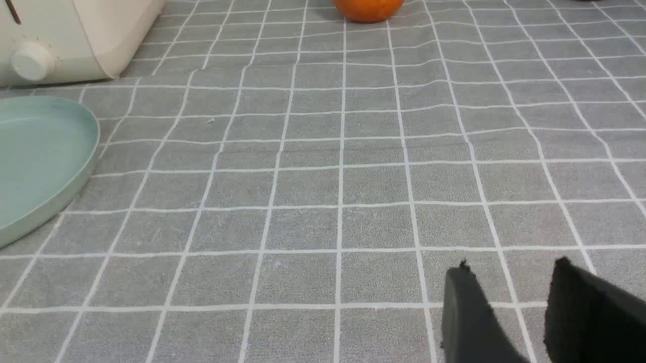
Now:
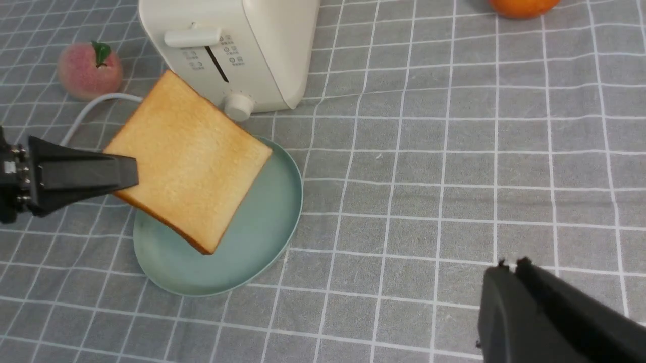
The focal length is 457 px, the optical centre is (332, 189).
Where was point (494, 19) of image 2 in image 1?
[343, 24]
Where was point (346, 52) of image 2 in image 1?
[187, 44]
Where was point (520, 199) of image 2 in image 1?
[369, 147]
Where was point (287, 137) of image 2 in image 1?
[97, 107]
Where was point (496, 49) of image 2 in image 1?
[343, 40]
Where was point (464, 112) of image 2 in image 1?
[310, 83]
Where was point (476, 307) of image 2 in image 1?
[315, 251]
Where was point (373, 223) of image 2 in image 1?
[191, 178]
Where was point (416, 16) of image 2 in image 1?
[266, 22]
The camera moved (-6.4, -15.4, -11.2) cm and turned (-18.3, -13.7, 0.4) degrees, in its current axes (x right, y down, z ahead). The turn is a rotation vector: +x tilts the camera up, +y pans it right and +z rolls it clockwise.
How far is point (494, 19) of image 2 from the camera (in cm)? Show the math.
Match in image 1: (343, 24)
Lens distortion: small
Without the rotation = (343, 24) rotated by (18.3, 13.7, -0.4) degrees = (468, -183)
Parallax in y = -183 - 19 = -202 px
Pixels from centre = -183 - 189 = -372 px
Depth = (focal length * move down - pixels from centre * move ahead) / parallax = (457 * (-15.4) - (-372) * (-11.2)) / (-202) = (-7037.8 - 4166.4) / (-202) = -11204.2 / (-202) = 55.5 cm
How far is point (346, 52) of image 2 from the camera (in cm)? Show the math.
Match in image 1: (187, 44)
Lens distortion: small
Without the rotation = (187, 44) rotated by (18.3, 13.7, -0.4) degrees = (286, -128)
Parallax in y = -128 - 52 = -180 px
Pixels from centre = -128 - 189 = -317 px
Depth = (focal length * move down - pixels from centre * move ahead) / parallax = (457 * (-15.4) - (-317) * (-11.2)) / (-180) = (-7037.8 - 3550.4) / (-180) = -10588.2 / (-180) = 58.8 cm
